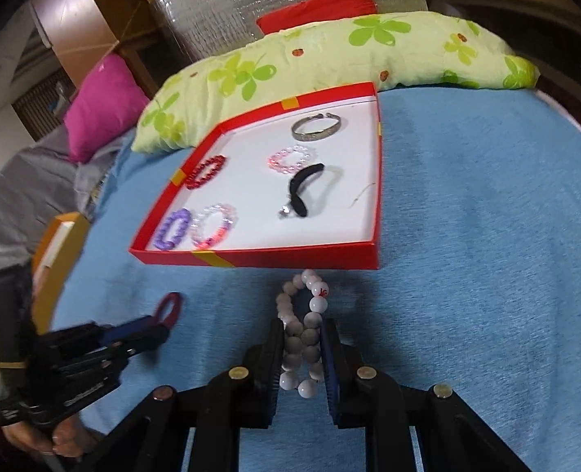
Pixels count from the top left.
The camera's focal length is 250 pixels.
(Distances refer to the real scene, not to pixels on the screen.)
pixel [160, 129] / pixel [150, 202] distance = 17.4 cm
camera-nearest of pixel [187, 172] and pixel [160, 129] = pixel [187, 172]
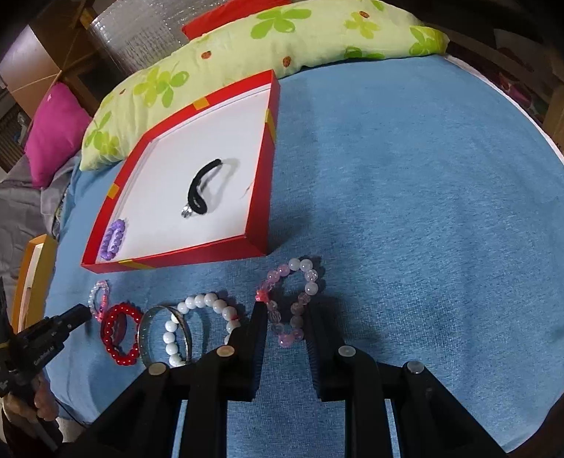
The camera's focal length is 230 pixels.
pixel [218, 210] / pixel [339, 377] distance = 15.9 cm
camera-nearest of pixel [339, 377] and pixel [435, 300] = pixel [339, 377]
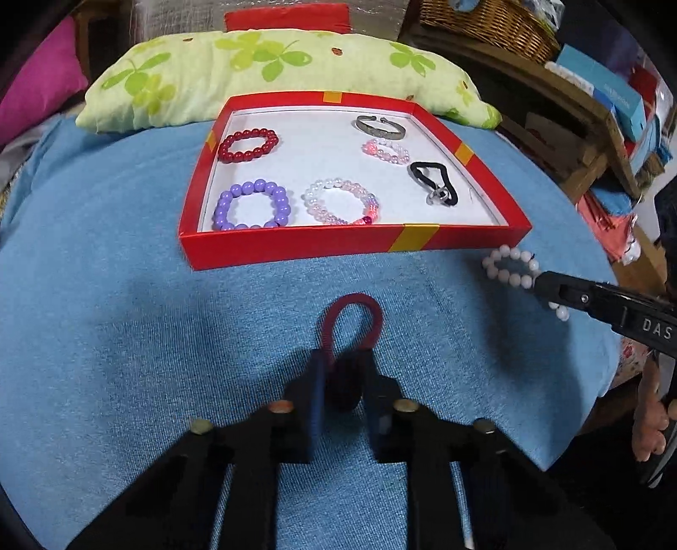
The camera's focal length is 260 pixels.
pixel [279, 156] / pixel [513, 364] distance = 25.1 cm
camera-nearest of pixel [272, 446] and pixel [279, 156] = pixel [272, 446]
